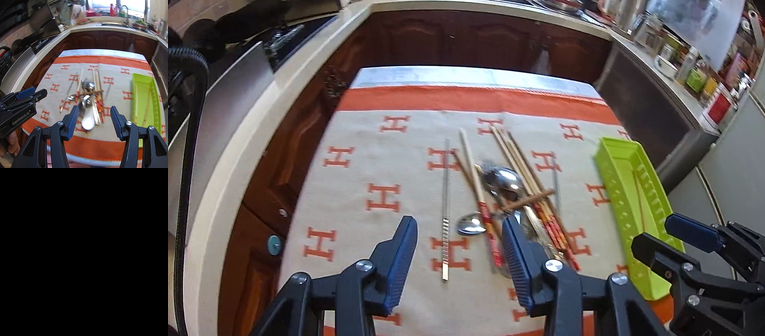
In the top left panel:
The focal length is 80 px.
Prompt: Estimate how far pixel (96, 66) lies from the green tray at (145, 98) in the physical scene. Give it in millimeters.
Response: Looks like 295 millimeters.

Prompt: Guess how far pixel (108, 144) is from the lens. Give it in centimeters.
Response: The depth is 20.2 centimeters.

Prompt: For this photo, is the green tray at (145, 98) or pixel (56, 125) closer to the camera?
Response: Pixel (56, 125) is closer.

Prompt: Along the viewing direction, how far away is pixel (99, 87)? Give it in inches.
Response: 13.4 inches, roughly.

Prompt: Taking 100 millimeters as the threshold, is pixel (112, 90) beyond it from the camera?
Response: yes

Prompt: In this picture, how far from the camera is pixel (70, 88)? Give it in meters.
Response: Its depth is about 0.359 meters.

